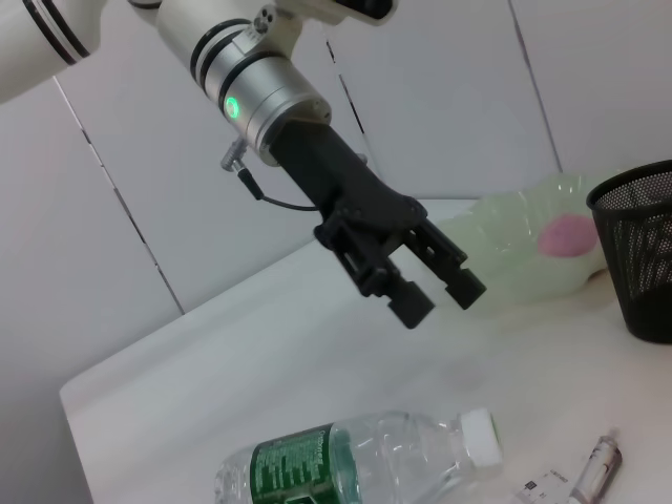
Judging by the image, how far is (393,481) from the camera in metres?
0.366

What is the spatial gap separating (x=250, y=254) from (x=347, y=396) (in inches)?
20.65

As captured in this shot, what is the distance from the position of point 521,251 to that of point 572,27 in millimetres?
228

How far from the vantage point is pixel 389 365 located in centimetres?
56.2

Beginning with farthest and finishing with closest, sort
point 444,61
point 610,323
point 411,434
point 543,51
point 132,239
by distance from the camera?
point 132,239 → point 444,61 → point 543,51 → point 610,323 → point 411,434

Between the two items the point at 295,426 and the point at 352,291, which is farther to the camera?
the point at 352,291

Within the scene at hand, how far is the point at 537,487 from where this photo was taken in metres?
0.348

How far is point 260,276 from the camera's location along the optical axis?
99.2 cm

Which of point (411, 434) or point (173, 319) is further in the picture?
point (173, 319)

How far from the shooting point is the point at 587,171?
0.722 m

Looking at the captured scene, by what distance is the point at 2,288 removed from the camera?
0.875 meters

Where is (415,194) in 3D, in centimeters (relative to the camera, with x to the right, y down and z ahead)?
(12.0, -9.7, 105.2)

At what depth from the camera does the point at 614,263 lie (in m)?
0.438

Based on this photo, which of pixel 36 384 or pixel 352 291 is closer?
pixel 352 291

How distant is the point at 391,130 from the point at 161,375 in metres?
0.512

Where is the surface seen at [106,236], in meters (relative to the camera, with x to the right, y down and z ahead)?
(-0.342, -0.024, 0.926)

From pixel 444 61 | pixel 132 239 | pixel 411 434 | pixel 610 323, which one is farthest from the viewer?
pixel 132 239

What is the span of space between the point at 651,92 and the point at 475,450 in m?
0.418

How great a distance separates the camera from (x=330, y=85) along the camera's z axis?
1.040m

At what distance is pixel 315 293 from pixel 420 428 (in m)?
0.446

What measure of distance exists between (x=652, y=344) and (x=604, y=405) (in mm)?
71

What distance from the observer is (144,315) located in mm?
963

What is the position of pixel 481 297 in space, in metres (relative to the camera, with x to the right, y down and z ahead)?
(0.133, 0.042, 0.610)
